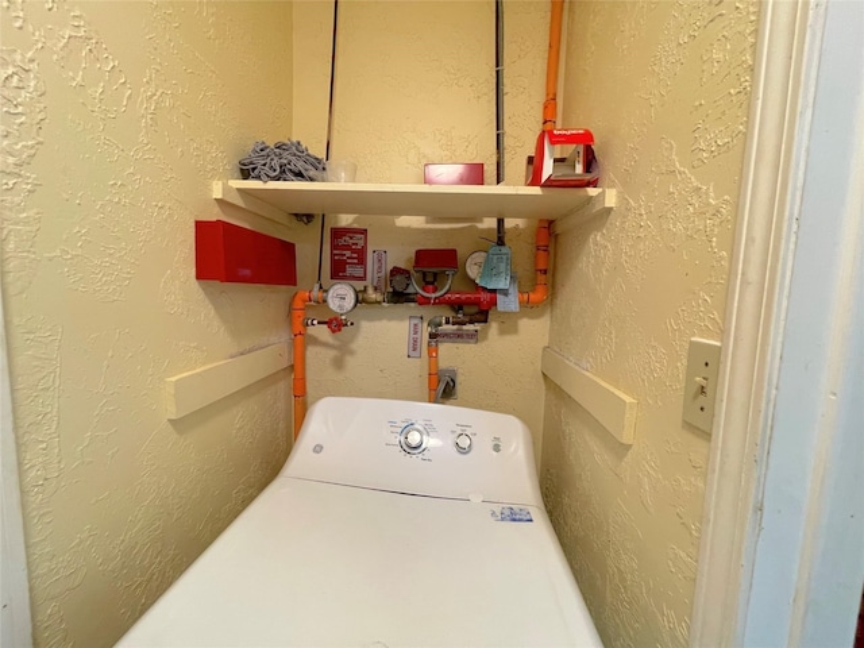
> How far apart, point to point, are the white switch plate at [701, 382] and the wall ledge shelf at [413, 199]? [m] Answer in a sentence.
The distance of the white switch plate at [701, 382] from the wall ledge shelf at [413, 199] is about 0.675 meters.
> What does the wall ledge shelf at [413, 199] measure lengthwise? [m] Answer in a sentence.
Based on the photo, the length of the wall ledge shelf at [413, 199] is estimated at 0.896 meters.
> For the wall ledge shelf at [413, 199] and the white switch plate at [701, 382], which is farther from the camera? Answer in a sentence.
Between the wall ledge shelf at [413, 199] and the white switch plate at [701, 382], the one lying at greater depth is the wall ledge shelf.
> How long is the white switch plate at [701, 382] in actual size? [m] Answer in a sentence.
In the real world, the longest dimension of the white switch plate at [701, 382] is about 0.113 meters.
